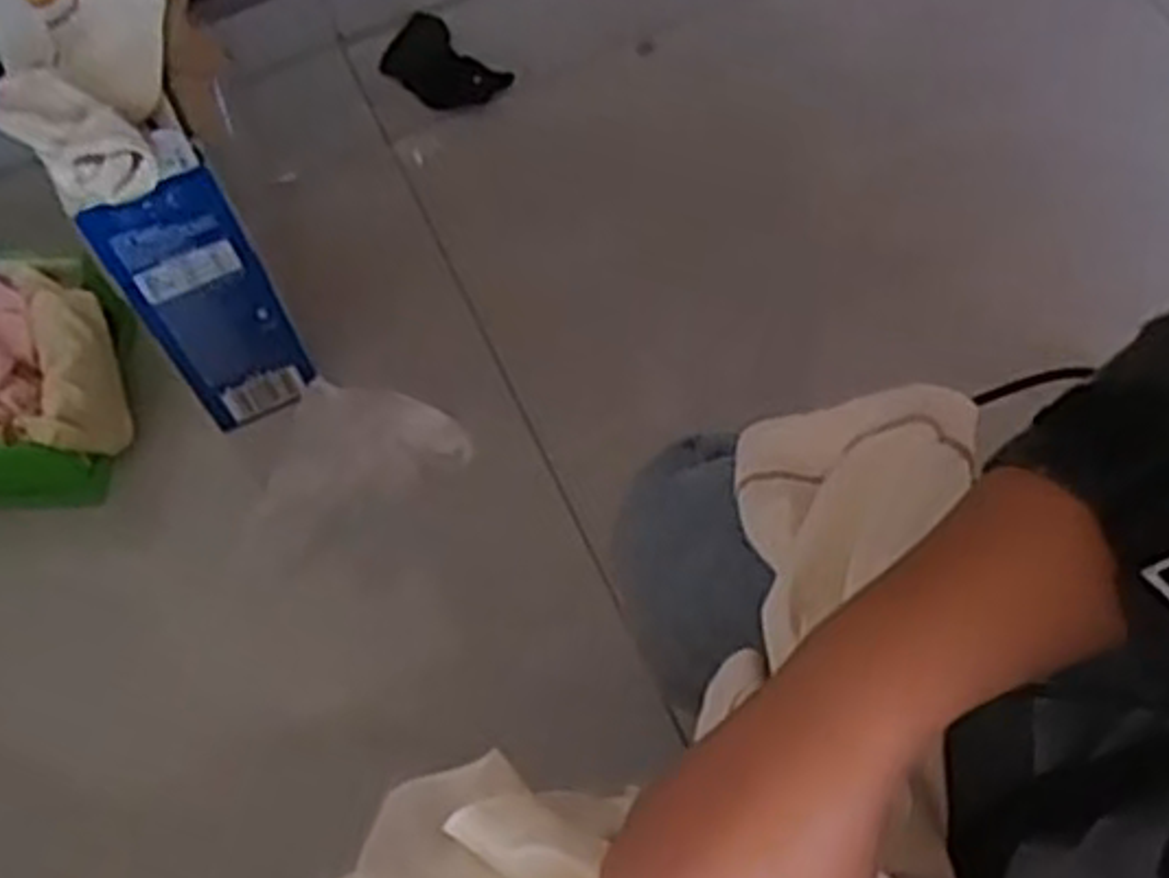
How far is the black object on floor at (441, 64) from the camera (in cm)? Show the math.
Edge pixels: (396, 32), (489, 103)
Actual size ≈ 12.7 cm
Size in pixels = √((489 - 396)² + (103 - 32)²) = 117 px
Focal length ≈ 1300 px
Distance from the camera = focal length · actual size / size in pixels = 1300 · 12.7 / 117 = 141.1 cm
